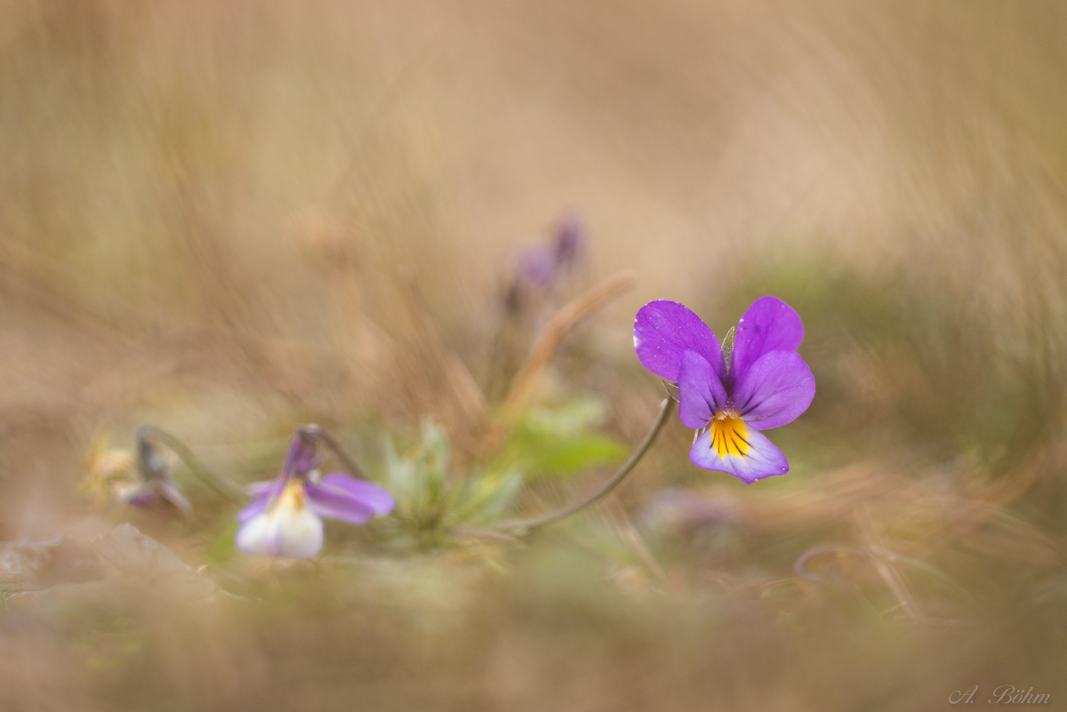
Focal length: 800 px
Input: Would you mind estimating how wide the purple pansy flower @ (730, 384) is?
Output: ~0.9 inches.
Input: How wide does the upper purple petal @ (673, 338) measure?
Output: ~0.3 inches.
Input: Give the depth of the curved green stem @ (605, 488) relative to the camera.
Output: ~3.9 inches.
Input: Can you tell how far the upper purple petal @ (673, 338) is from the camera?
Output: ~3.4 inches.
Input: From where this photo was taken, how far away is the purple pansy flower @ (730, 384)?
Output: ~3.7 inches.
